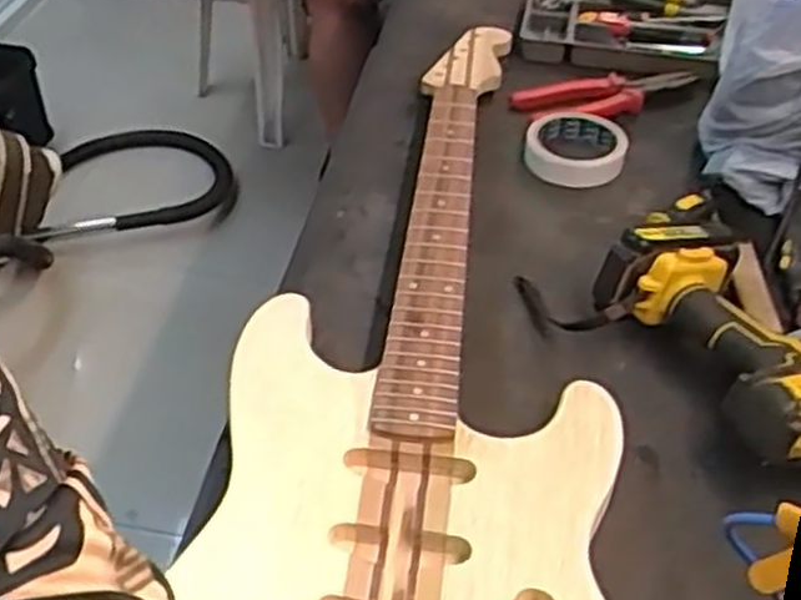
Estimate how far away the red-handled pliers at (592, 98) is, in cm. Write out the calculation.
Edges: (514, 92), (678, 87)
Physical size across the view ~ 17.0 cm
Size in the image = sqrt((678 - 514)**2 + (92 - 87)**2) = 164 px
Focal length ~ 980 px
Distance = focal length * physical size / size in the image = 980 * 17.0 / 164 = 101.6 cm
